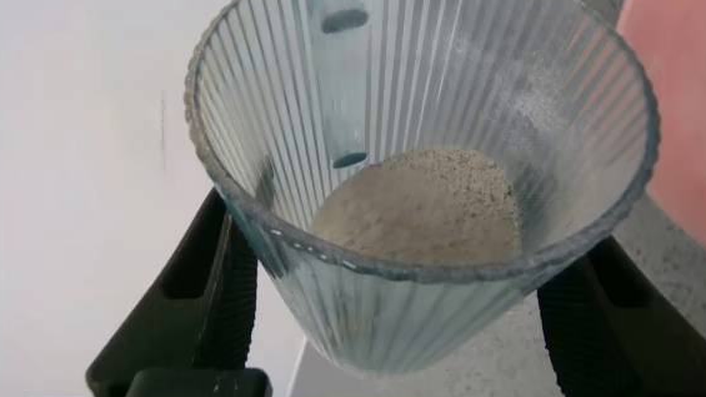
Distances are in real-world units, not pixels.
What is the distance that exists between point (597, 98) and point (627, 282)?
0.042m

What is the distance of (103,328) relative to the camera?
1.676 feet

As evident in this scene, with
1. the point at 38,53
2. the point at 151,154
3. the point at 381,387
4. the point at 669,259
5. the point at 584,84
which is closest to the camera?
the point at 584,84

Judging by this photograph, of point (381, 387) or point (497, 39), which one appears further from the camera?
point (381, 387)

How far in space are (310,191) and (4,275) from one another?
0.438 meters

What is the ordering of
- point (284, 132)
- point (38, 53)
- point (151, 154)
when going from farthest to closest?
point (151, 154) > point (38, 53) > point (284, 132)

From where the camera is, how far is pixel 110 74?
33.2cm

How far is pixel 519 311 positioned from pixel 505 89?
0.748ft

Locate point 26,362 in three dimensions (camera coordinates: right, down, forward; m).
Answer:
(-0.399, 0.201, 0.494)

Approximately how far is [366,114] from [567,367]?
0.098 meters

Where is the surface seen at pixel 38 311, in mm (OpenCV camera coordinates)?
(-355, 127, 455)

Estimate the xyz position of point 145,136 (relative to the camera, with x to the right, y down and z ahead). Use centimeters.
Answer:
(-19.2, -5.7, 37.2)

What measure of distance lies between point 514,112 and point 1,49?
37.2cm

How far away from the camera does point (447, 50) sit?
0.125 meters

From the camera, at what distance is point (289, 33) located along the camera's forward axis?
0.110 metres

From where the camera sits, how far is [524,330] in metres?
0.297

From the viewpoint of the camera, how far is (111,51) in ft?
1.057

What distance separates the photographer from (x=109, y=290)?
47.5 cm

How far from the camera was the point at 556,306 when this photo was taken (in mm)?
95

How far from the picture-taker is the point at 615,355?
0.236 ft

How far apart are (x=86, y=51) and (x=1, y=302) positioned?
0.303 metres

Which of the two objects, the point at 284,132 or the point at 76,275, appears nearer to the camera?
the point at 284,132

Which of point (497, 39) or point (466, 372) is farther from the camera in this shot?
point (466, 372)
